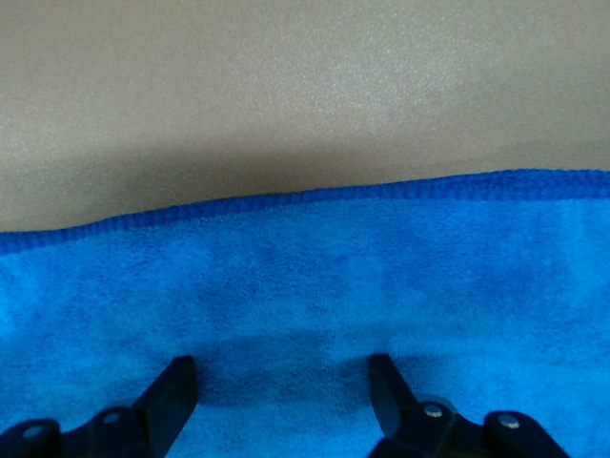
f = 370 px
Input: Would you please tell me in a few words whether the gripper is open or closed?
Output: It is open.
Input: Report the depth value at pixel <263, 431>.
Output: 0.148 m
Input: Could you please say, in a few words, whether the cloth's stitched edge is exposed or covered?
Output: Exposed and in view.
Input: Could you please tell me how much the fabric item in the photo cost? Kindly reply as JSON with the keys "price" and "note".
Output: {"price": null, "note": "Sorry, the price can't be told from the photo."}
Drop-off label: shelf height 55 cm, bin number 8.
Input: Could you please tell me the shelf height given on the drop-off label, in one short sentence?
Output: The shelf height on the label is 55 cm.
